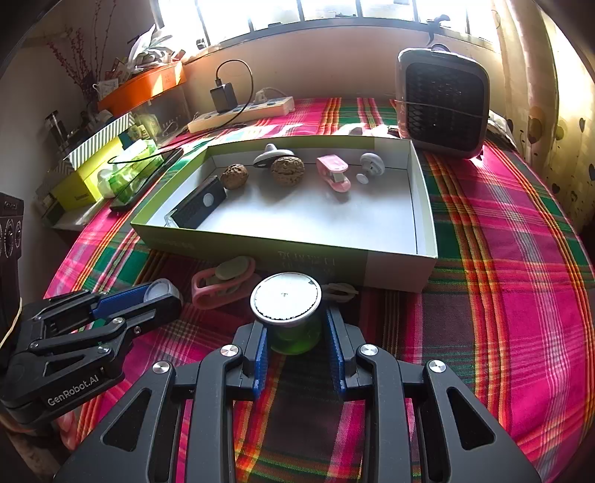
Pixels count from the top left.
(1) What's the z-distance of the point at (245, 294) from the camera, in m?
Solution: 0.145 metres, roughly.
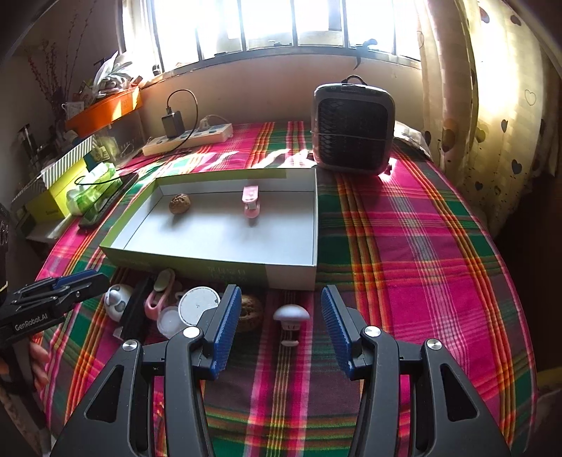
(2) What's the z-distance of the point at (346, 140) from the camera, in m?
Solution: 0.263 metres, roughly.
